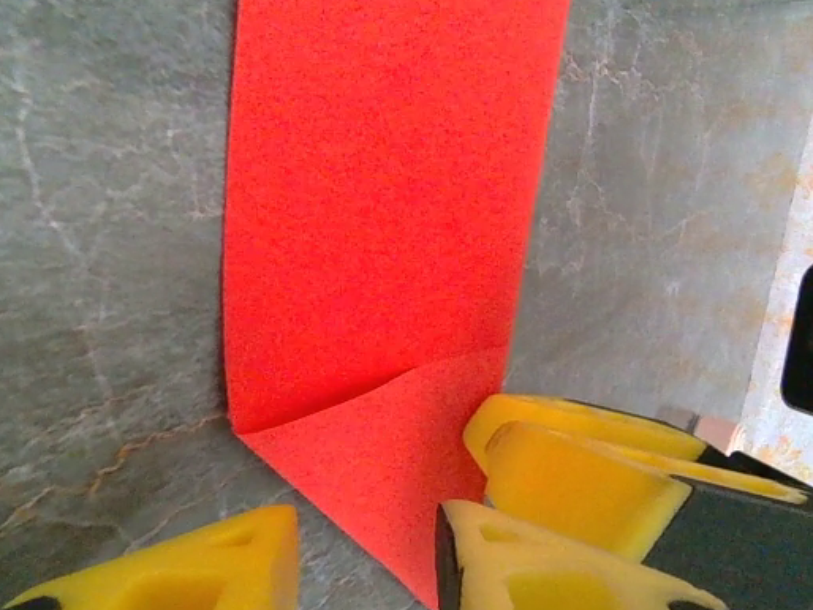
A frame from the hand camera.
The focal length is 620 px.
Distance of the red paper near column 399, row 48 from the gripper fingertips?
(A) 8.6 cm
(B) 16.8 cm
A

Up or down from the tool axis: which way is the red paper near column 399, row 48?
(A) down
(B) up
B

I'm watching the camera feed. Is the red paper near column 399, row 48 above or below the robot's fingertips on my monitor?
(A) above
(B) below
A

